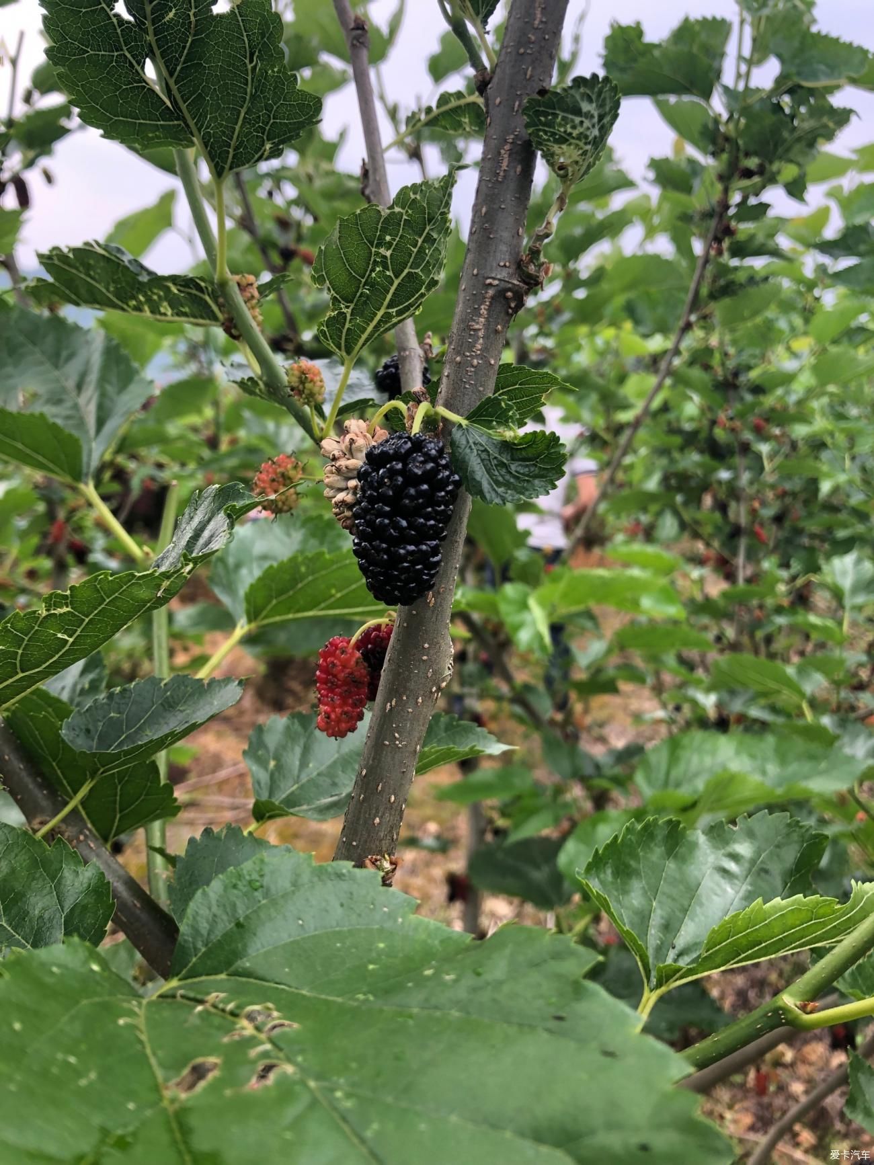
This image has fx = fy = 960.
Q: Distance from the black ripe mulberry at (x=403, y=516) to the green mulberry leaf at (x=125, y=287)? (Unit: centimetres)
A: 8.2 centimetres
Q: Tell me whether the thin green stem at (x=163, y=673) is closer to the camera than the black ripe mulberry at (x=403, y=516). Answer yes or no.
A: no
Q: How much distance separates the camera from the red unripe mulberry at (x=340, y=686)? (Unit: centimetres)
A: 17.7 centimetres
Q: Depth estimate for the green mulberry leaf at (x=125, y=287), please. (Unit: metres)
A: 0.183 metres
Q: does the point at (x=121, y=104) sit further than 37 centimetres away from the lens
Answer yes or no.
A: no
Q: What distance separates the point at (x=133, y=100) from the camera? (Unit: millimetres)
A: 157 millimetres
